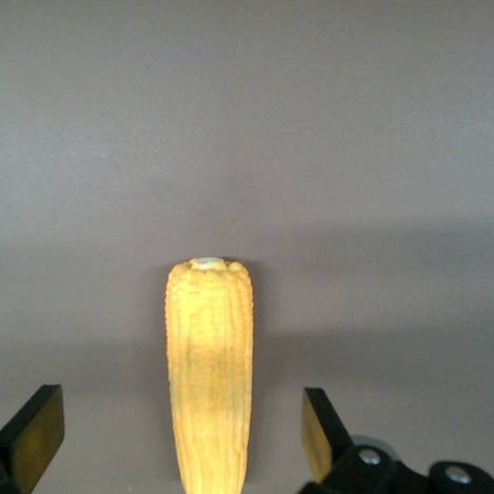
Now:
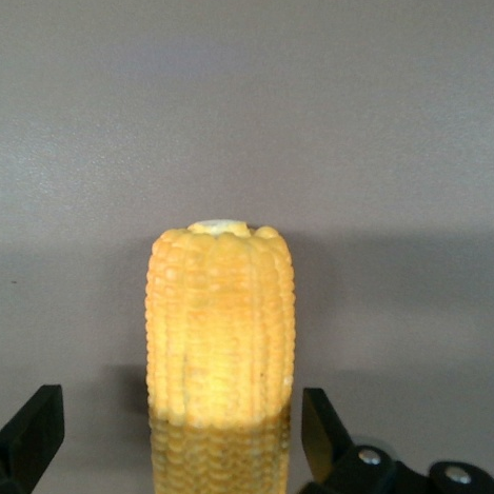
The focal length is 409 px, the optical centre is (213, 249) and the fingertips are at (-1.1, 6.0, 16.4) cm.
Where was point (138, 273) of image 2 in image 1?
[160, 287]
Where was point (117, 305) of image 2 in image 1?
[146, 307]
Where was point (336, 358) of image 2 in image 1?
[285, 327]
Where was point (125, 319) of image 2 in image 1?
[152, 316]
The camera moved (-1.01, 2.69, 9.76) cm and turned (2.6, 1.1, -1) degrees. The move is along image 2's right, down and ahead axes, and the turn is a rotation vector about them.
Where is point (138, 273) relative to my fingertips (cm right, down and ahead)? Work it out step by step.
Match in image 1: (160, 287)
Lens distortion: small
With the camera's turn undone = (160, 287) rotated by (-2.6, -1.1, 1) degrees = (151, 305)
Parallax in y = 305 - 273 = 32 px
Pixels from centre = 305 - 249 = 56 px
Depth = (focal length * move down - pixels from centre * move ahead) / parallax = (409 * 2.69 - 56 * 9.76) / 32 = (1100.21 - 546.56) / 32 = 553.65 / 32 = 17.3 cm
Right of the camera = (x - centre x) * depth / focal length = (138 - 213) * 17.3 / 409 = -3.2 cm
Down from the camera = (y - centre y) * depth / focal length = (273 - 249) * 17.3 / 409 = 1.0 cm
From the fingertips = (right, down, depth) - fingertips = (-3.2, 1.0, 17.3) - (-1.1, 6.0, 16.4) = (-2.1, -5.0, 0.9) cm
If I closed now, would that point be between the fingertips? no
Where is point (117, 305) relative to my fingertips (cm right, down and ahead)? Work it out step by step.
Match in image 1: (146, 307)
Lens distortion: small
With the camera's turn undone = (146, 307) rotated by (-2.6, -1.1, 1) degrees = (136, 325)
Parallax in y = 325 - 305 = 20 px
Pixels from centre = 325 - 249 = 76 px
Depth = (focal length * move down - pixels from centre * move ahead) / parallax = (409 * 2.69 - 76 * 9.76) / 20 = (1100.21 - 741.76) / 20 = 358.45 / 20 = 17.9 cm
Right of the camera = (x - centre x) * depth / focal length = (117 - 213) * 17.9 / 409 = -4.2 cm
Down from the camera = (y - centre y) * depth / focal length = (305 - 249) * 17.9 / 409 = 2.5 cm
From the fingertips = (right, down, depth) - fingertips = (-4.2, 2.5, 17.9) - (-1.1, 6.0, 16.4) = (-3.1, -3.5, 1.5) cm
If I closed now, would that point be between the fingertips? no
